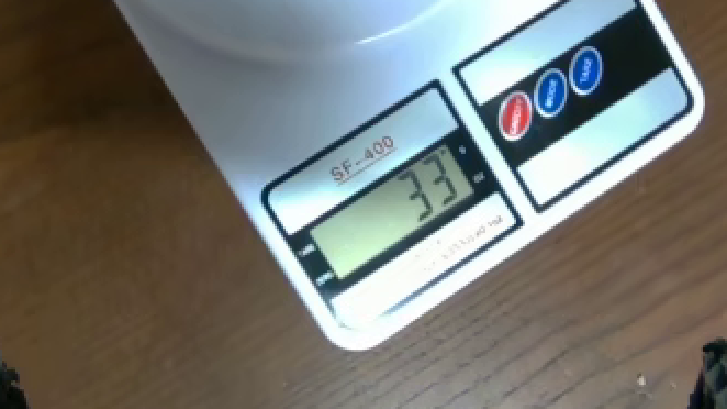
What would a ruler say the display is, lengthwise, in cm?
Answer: Approximately 5.1 cm.
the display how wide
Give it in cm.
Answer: Probably around 1.7 cm.
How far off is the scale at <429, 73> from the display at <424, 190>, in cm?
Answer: Somewhere around 3.7 cm.
